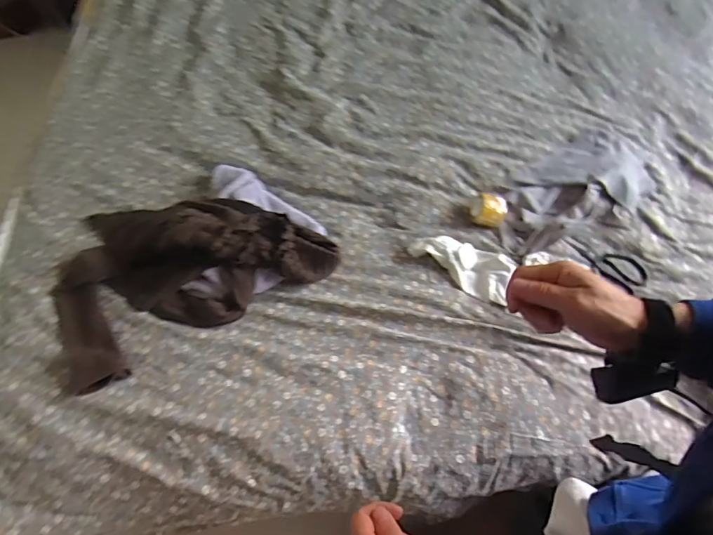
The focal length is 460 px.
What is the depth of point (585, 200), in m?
0.96
